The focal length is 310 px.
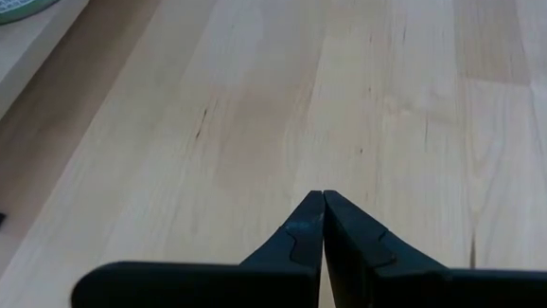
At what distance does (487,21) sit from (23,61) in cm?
29.5

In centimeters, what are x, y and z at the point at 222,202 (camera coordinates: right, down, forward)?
(-2.7, 2.6, 16.7)

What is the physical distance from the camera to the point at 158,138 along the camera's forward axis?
18.7 cm

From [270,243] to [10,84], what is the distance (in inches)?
6.98

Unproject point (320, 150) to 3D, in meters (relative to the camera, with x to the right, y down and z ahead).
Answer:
(0.027, -0.002, 0.176)

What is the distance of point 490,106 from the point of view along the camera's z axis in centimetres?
18.0

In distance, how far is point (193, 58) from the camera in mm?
214

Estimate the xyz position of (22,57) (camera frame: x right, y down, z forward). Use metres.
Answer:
(-0.134, -0.052, 0.168)

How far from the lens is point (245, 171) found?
174 mm

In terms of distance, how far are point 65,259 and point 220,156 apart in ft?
0.308

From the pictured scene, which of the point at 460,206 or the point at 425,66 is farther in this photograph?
the point at 425,66

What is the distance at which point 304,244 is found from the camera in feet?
0.217

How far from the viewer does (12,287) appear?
0.512 ft

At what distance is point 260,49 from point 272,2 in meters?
0.049

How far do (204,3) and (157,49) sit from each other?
55 mm

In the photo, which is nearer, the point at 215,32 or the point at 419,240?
the point at 419,240

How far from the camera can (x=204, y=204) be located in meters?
0.167

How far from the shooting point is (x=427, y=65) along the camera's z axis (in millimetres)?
197

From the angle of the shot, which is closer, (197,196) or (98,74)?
(197,196)

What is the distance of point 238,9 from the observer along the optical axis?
0.761ft

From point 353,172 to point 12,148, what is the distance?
0.671 feet
